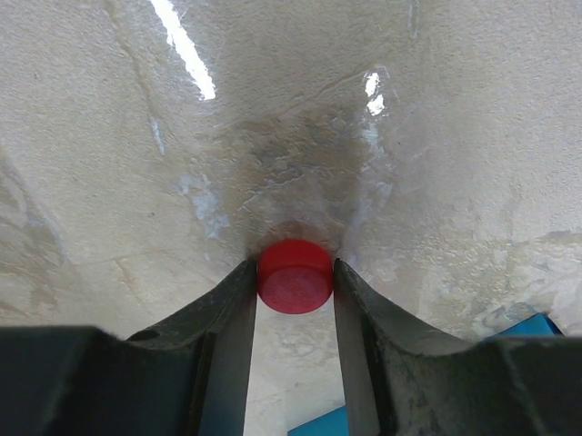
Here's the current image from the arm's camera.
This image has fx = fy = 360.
depth of pixel (309, 302) -> 14.6 cm
What's the distance to pixel (360, 314) from the camera position? -> 8.8 cm
Give me the range from the camera to pixel (403, 254). -> 15.0 cm
Compute the depth of pixel (509, 292) in camera coordinates. -> 16.6 cm
What's the camera depth reading for pixel (103, 273)? -> 15.4 cm
Give the 3D distance separating pixel (403, 254) and pixel (45, 51). -> 14.0 cm
